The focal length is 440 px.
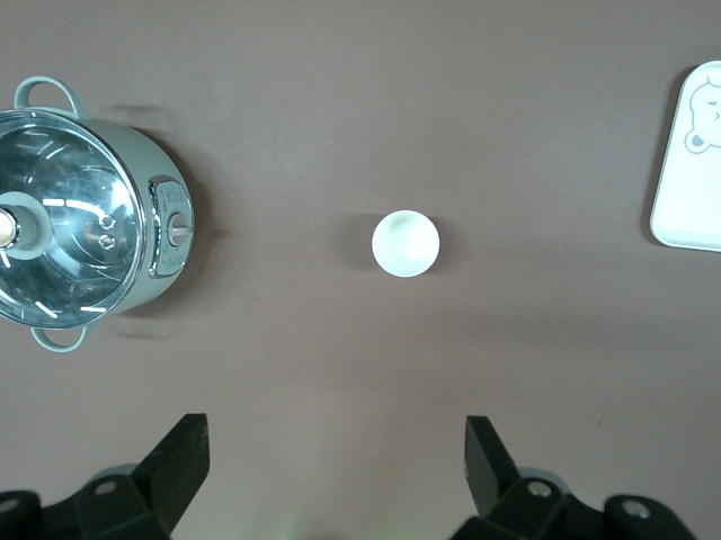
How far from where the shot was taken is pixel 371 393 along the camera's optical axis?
628mm

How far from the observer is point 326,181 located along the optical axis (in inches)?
22.79

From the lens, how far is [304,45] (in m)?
0.550

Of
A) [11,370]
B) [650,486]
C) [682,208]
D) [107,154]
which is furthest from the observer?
[11,370]

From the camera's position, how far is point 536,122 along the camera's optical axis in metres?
0.547

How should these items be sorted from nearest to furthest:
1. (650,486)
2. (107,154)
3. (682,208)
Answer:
(107,154), (682,208), (650,486)

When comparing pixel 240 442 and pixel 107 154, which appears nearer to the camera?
pixel 107 154

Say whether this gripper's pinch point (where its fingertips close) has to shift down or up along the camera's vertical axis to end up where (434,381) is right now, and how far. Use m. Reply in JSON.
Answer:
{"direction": "down", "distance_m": 0.089}

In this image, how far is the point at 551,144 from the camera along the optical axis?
55.0 centimetres

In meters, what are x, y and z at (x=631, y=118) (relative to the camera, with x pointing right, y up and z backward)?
(0.332, 0.195, -0.538)

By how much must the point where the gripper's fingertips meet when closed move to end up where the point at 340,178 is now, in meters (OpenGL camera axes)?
(-0.020, 0.190, -0.413)

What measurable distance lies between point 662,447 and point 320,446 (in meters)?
0.489

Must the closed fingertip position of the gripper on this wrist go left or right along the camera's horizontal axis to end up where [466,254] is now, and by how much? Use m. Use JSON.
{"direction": "right", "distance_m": 0.148}

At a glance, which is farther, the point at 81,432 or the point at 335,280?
the point at 81,432

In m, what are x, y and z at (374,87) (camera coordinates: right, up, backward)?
(0.013, 0.239, -0.553)

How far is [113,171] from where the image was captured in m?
0.525

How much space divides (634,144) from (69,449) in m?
0.927

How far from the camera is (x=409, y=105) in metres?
0.554

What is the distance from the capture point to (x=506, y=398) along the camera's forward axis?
61.5cm

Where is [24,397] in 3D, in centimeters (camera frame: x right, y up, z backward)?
(-52.6, -19.0, -67.0)

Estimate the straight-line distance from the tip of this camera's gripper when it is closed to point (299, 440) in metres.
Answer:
0.527

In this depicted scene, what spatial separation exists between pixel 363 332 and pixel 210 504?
0.377 meters

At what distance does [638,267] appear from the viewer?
57.0 centimetres

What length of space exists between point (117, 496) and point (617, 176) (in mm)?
615

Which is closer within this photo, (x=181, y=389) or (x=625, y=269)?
(x=625, y=269)

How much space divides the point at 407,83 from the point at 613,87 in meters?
0.253

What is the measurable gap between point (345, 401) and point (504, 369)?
9.05 inches
